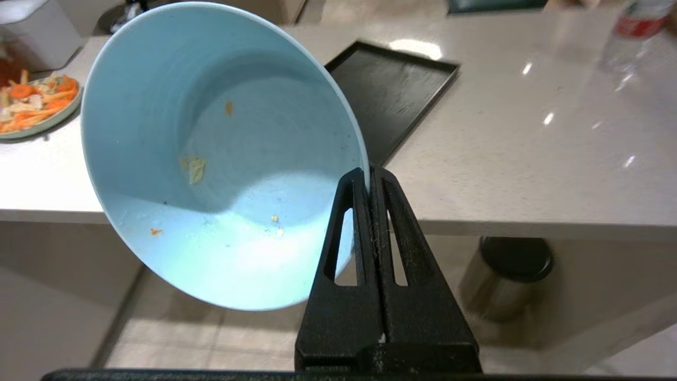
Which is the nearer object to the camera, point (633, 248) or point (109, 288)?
point (633, 248)

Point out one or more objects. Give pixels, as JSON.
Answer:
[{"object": "light-blue dish", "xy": [211, 159]}]

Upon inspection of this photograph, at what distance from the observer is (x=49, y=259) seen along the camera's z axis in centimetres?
96.8

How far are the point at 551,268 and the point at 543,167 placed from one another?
1.972 feet

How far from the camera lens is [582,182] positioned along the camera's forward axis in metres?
0.478

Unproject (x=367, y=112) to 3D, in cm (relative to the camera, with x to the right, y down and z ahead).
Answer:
(4.7, -14.1, 61.6)

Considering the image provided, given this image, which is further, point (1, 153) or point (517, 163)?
point (1, 153)

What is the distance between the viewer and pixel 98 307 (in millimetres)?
1148

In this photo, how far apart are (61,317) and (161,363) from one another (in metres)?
0.350

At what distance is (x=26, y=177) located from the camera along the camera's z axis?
59.7 centimetres

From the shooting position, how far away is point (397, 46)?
74.7 centimetres

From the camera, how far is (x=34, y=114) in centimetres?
68.1

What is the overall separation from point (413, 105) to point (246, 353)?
3.382 ft

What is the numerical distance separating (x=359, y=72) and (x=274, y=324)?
952mm

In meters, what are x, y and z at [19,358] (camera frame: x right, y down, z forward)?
(-0.859, 0.447, 0.903)

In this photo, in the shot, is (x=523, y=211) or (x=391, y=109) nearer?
(x=523, y=211)

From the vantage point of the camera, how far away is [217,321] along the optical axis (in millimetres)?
1270

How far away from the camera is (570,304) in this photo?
933 millimetres
